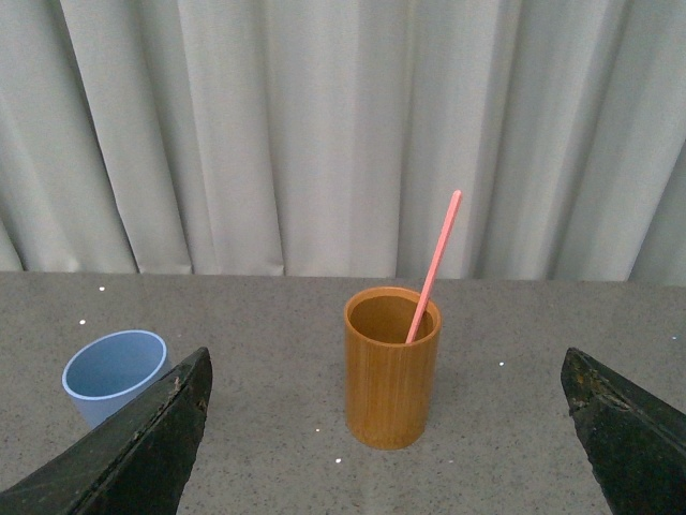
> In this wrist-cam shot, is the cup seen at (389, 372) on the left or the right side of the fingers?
I'm going with right.
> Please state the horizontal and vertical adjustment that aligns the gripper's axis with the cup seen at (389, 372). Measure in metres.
Move 0.029 m right and 0.179 m down.
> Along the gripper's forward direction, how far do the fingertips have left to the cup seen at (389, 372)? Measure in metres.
It's 0.178 m.
